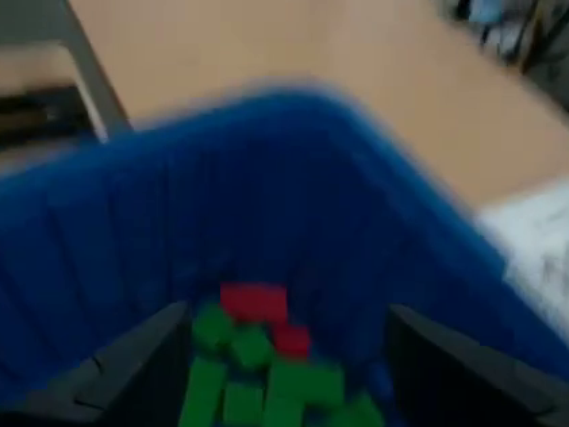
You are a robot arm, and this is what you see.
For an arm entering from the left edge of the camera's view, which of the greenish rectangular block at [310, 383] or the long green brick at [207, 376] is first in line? The long green brick.
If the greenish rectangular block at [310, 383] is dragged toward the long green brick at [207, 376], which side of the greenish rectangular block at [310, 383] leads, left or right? Left.
